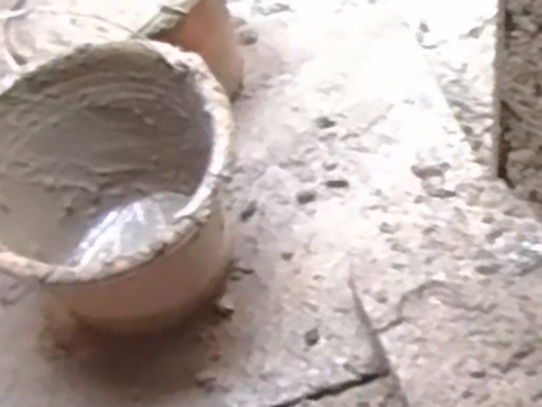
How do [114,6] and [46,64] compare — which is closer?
[46,64]

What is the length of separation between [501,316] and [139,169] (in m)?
0.391

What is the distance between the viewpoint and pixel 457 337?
0.741m

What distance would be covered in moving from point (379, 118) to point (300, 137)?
3.36 inches

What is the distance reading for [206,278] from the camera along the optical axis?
0.826 meters

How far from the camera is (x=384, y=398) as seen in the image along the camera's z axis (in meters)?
0.771

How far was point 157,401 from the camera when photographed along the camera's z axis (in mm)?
815

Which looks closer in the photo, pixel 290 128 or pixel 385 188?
pixel 385 188

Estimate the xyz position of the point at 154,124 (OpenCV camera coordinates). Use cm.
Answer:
(-11.1, -7.7, 90.4)

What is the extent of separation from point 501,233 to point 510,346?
9.8cm

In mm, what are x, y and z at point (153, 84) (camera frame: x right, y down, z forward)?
(-106, -108, 848)

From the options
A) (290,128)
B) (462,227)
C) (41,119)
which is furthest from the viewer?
(290,128)

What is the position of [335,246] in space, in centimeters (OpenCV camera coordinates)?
(6.1, 4.0, 87.1)

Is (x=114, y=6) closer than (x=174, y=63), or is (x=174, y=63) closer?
(x=174, y=63)

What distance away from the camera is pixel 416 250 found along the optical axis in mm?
796

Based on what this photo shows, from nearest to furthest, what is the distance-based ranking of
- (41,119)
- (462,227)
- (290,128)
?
(462,227)
(41,119)
(290,128)

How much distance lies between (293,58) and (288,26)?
2.52 inches

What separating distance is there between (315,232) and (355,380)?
0.157 m

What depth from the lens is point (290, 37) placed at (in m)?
1.091

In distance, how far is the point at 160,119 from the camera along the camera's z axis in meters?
0.902

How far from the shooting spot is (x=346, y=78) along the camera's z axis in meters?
1.023

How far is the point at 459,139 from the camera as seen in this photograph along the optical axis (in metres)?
0.905

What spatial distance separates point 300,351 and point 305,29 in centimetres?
44.0
